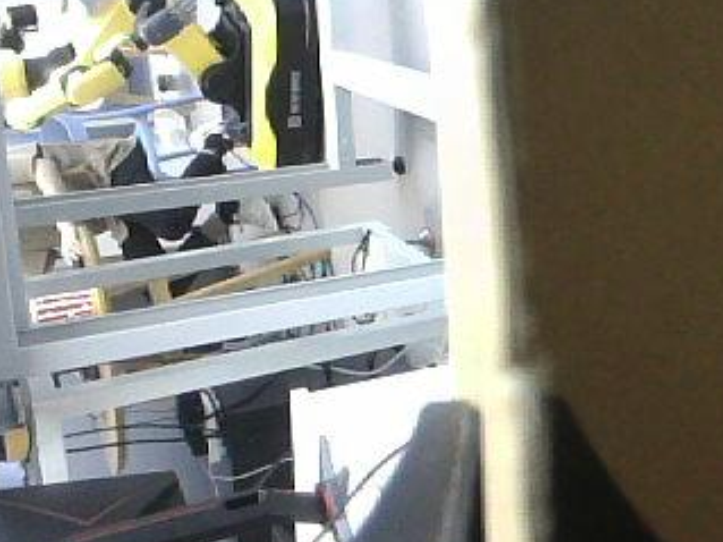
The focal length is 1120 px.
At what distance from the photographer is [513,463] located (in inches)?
3.99

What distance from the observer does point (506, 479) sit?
0.10m

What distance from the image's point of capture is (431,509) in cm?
9.3

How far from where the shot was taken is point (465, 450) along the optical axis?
0.339ft

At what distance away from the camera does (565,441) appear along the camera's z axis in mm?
103

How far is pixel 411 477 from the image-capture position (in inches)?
3.91

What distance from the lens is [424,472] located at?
99mm
